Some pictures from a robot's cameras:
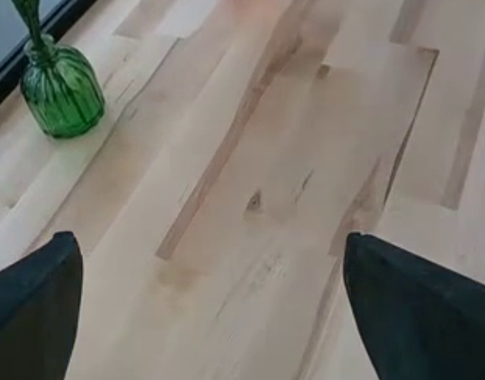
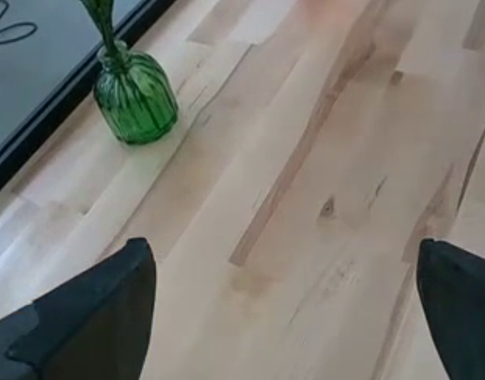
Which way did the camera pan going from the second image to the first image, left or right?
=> right
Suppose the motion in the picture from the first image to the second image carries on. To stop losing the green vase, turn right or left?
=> right
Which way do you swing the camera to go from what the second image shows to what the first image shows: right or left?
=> right
